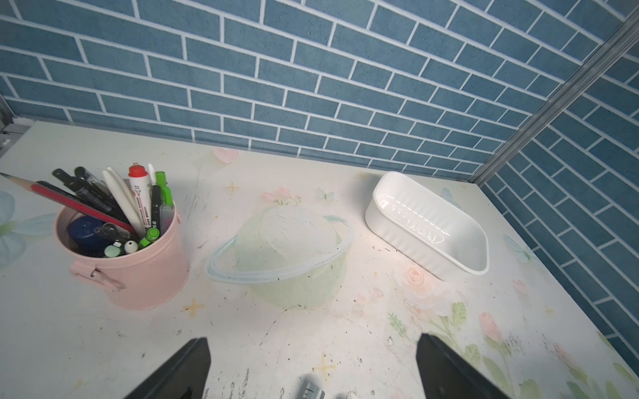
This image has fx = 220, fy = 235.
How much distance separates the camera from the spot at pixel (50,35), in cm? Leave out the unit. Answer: 35.5
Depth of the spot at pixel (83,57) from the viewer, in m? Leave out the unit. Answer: 0.381
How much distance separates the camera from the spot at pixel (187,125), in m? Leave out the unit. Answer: 0.493
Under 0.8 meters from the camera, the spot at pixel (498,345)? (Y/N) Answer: Y.
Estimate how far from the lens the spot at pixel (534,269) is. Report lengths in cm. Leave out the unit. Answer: 57.8
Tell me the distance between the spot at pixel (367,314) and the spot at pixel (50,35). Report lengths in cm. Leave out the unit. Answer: 65.2
